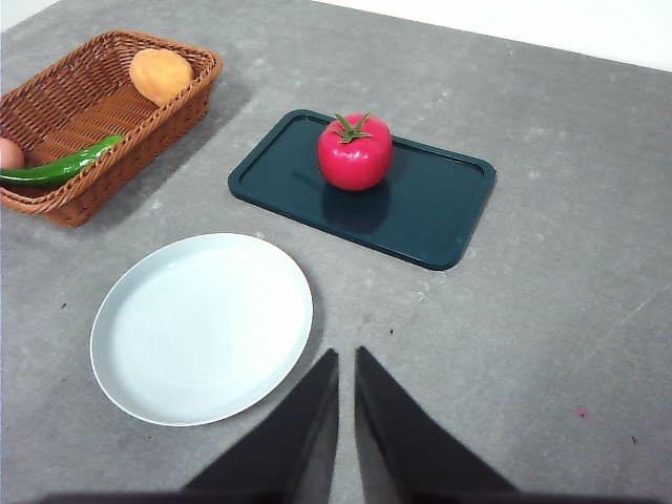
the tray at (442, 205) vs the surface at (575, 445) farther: tray at (442, 205)
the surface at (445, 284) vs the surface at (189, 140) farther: surface at (189, 140)
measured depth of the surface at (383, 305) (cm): 43
